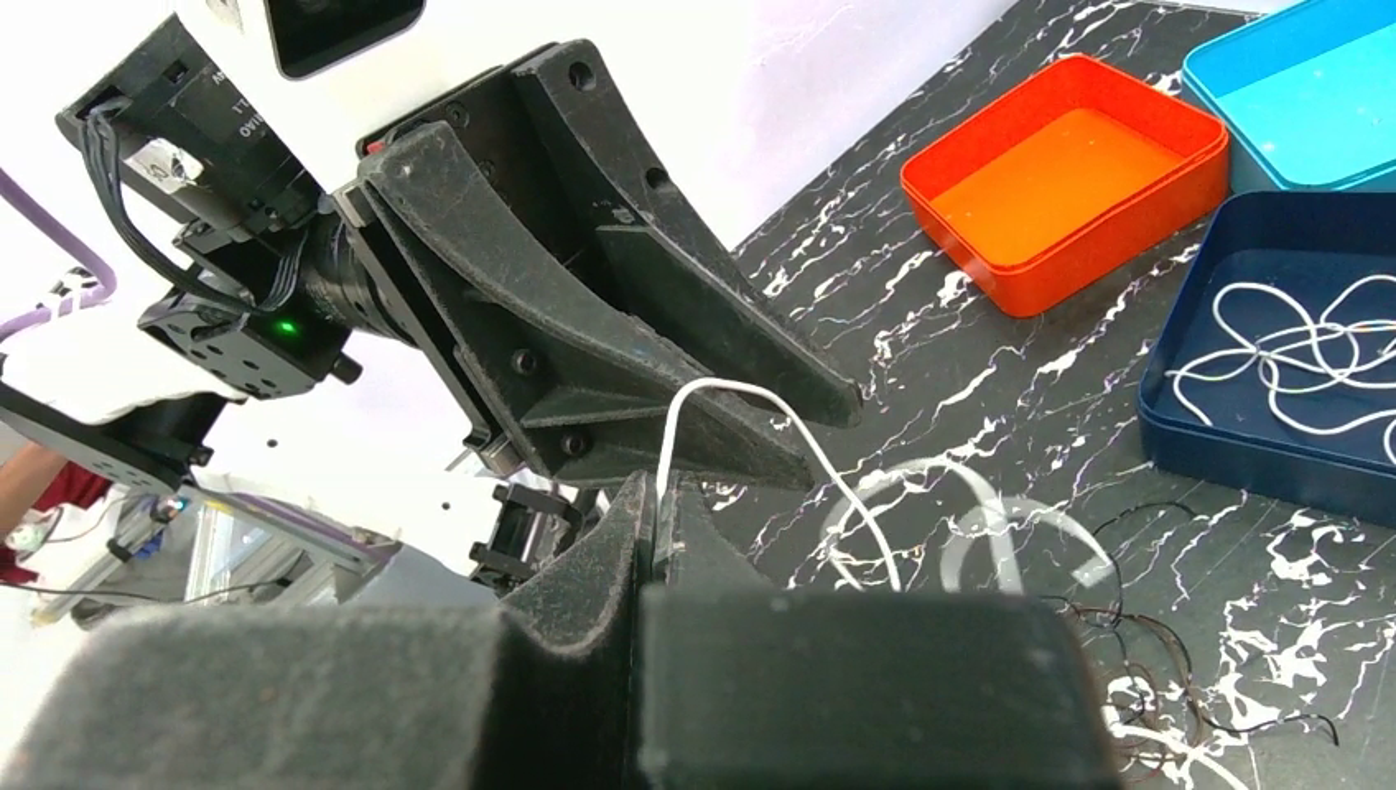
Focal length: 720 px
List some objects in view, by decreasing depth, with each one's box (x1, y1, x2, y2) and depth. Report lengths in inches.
1. orange tray: [900, 56, 1228, 318], 24.1 in
2. light blue tray: [1184, 0, 1396, 193], 21.3 in
3. dark blue tray: [1138, 193, 1396, 525], 18.5 in

